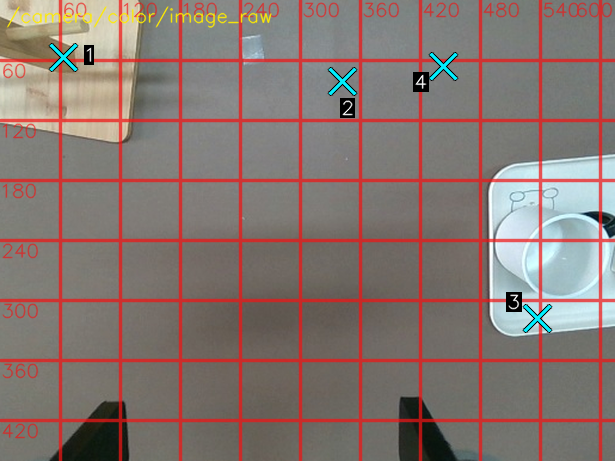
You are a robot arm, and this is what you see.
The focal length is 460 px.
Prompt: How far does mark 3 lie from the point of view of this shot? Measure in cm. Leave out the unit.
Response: 59.9

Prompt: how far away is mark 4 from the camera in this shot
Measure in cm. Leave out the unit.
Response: 53.5

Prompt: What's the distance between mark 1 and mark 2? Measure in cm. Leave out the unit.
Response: 30.2

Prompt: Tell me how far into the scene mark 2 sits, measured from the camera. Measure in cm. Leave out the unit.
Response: 53.2

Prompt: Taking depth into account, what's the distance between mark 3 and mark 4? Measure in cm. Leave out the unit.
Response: 33.8

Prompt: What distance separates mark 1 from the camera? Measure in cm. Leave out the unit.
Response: 48.2

